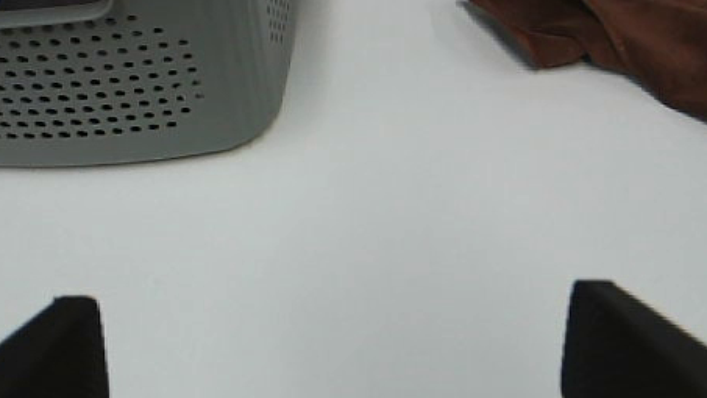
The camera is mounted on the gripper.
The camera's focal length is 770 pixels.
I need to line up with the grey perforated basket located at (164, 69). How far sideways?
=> 8.2 cm to the left.
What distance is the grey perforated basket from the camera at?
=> 41.1 cm, roughly.
